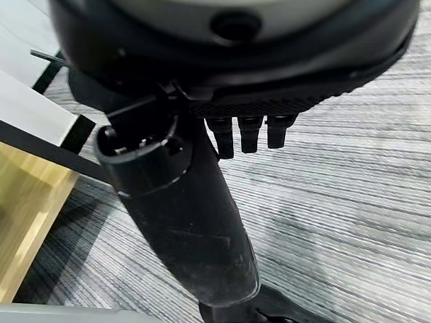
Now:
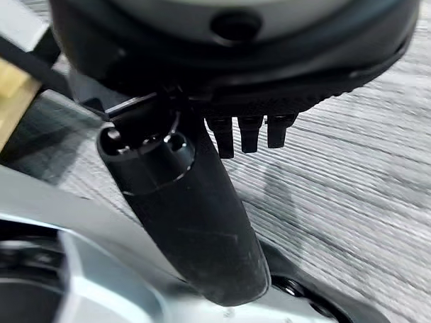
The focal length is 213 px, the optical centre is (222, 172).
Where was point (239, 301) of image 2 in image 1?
on the gripper
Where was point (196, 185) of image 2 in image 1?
on the gripper
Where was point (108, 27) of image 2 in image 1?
on the gripper
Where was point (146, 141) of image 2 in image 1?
on the gripper
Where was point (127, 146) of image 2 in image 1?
on the gripper
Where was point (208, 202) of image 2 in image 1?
on the gripper
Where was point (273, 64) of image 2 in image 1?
on the gripper
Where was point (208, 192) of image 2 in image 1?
on the gripper
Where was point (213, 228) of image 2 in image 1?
on the gripper
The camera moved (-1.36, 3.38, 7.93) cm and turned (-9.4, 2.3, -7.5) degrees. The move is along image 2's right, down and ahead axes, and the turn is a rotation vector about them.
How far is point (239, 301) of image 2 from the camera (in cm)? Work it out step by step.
In image 1: it moves with the camera, so can't triangulate
Depth: about 10.2 cm
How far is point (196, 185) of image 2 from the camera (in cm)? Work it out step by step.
In image 1: it moves with the camera, so can't triangulate
Depth: about 6.5 cm
